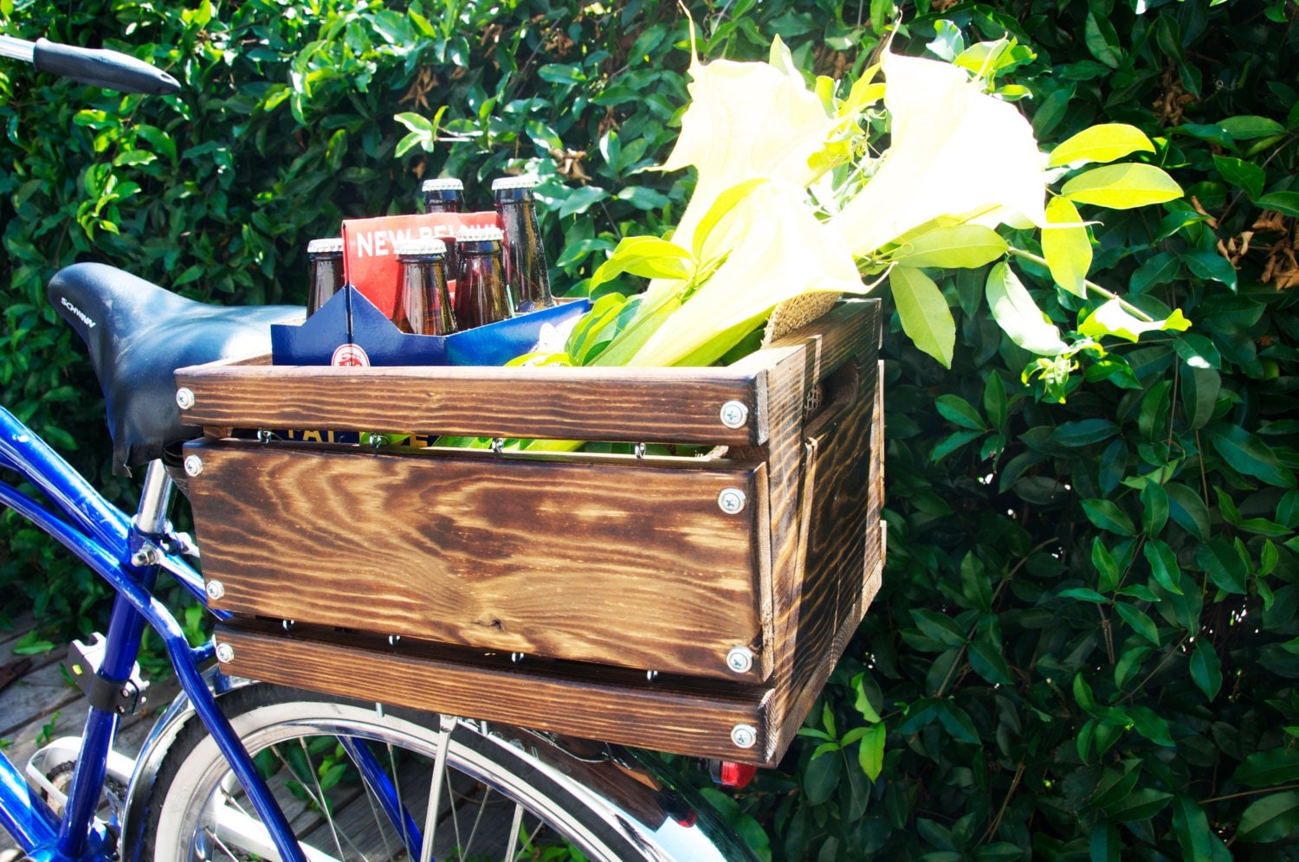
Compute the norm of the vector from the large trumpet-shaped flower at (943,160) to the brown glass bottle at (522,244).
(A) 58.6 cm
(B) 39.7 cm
B
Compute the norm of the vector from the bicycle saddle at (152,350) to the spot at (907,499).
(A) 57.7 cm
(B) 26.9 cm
A
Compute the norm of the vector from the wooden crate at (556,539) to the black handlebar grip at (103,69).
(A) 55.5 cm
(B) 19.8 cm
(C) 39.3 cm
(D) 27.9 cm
A
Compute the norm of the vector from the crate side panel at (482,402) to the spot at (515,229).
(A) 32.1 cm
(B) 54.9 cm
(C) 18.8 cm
A
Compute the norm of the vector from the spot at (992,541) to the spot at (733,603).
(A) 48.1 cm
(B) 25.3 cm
A
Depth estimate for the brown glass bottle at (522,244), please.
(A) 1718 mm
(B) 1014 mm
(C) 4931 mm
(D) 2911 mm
B
